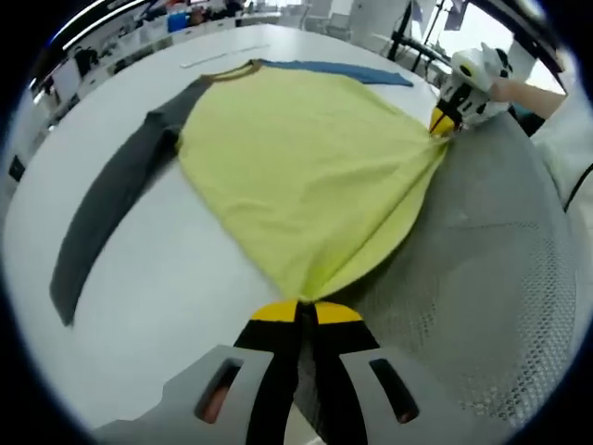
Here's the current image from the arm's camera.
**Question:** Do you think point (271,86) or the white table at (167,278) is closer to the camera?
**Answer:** white table at (167,278)

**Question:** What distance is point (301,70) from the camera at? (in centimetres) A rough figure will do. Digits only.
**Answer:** 32

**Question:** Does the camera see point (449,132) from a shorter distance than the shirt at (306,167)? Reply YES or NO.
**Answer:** NO.

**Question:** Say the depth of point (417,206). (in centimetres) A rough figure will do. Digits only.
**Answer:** 18

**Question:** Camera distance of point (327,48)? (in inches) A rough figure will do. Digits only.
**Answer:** 19

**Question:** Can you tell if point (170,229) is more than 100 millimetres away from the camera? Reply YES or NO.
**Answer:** YES.

